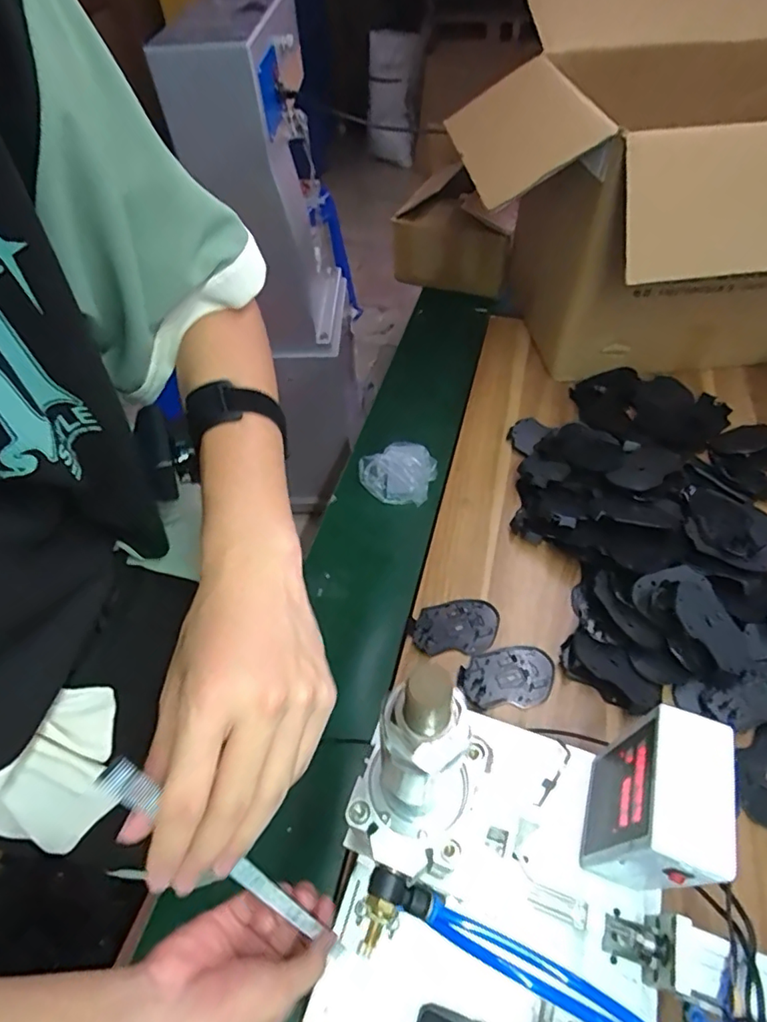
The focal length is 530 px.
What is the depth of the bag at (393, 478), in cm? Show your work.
Edges: (358, 474), (437, 474)
Physical span ≈ 12.7 cm
Apparent span = 437 - 358 = 79 px
Distance = focal length · physical span / apparent span = 530 · 12.7 / 79 = 85.2 cm
